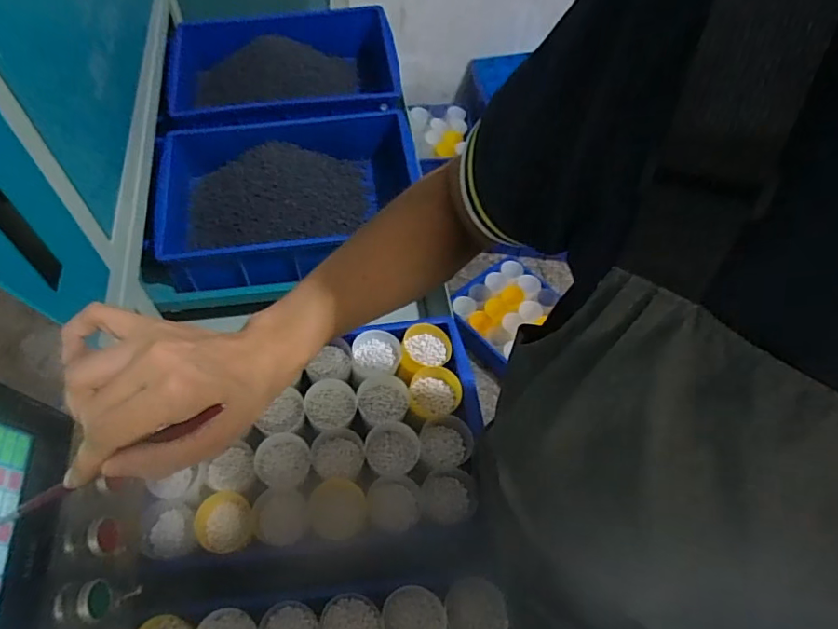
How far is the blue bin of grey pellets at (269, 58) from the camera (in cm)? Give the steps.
Edge pixels: (163, 82), (398, 58)
True size ≈ 44.3 cm
Size in pixels = √((398 − 163)² + (82 − 58)²) = 236 px
Focal length ≈ 520 px
Depth = focal length × true size ÷ size in pixels = 520 × 44.3 ÷ 236 = 97.6 cm
